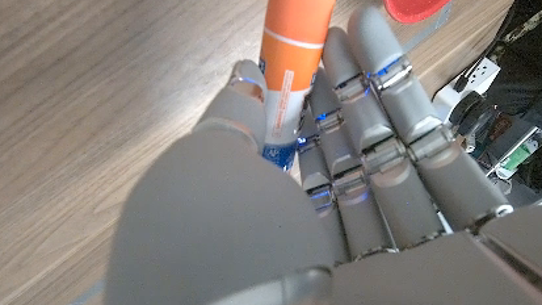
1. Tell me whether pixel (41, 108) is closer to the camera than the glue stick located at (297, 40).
nope
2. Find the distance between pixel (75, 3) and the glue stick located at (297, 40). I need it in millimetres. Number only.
132
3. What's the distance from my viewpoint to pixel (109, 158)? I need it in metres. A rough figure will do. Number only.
0.25
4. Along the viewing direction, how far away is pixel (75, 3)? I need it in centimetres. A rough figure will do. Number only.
17
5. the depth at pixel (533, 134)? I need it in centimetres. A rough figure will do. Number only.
145
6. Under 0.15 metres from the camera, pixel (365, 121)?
yep
